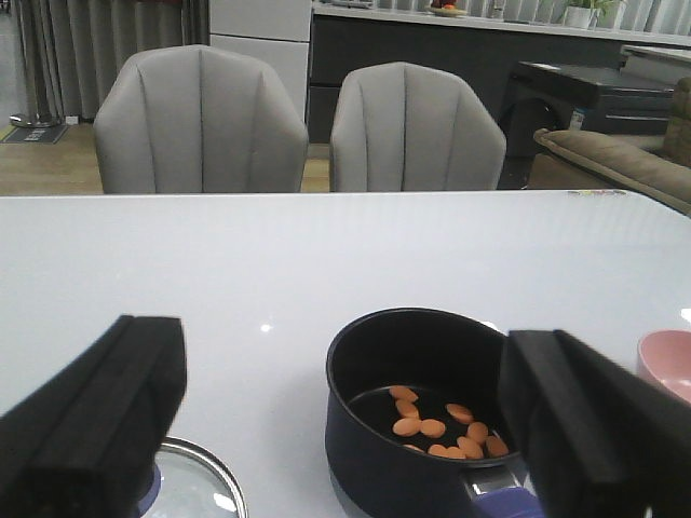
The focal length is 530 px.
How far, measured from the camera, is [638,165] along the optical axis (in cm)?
159.3

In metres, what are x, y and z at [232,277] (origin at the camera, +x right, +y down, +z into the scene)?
(-0.142, 0.054, 0.663)

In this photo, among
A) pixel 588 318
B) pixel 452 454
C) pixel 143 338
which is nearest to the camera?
pixel 143 338

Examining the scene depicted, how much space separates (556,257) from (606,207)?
29.6 centimetres

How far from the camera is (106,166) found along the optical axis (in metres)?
1.208

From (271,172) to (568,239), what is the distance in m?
0.741

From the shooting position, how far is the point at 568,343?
0.313 ft

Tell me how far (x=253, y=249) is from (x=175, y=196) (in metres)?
0.219

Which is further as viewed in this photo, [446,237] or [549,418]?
[446,237]

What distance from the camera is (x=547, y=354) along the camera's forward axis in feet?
0.312

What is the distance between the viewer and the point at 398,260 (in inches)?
29.49

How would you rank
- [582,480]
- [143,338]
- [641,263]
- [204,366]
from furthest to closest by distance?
[641,263] > [204,366] > [143,338] > [582,480]

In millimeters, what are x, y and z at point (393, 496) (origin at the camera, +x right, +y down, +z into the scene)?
(32, 176, 358)

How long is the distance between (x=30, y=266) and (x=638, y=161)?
160.3 centimetres

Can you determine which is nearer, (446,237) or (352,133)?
(446,237)

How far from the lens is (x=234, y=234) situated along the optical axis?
0.771 meters

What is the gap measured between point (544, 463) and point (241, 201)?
827 millimetres

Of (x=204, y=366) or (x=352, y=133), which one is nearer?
(x=204, y=366)

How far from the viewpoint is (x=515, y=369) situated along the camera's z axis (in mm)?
99

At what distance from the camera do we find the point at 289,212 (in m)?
0.859

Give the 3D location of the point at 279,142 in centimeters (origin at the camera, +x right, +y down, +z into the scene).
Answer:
(-16.6, -22.7, 130.8)

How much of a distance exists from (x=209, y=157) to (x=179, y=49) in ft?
0.882

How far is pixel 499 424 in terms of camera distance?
454mm
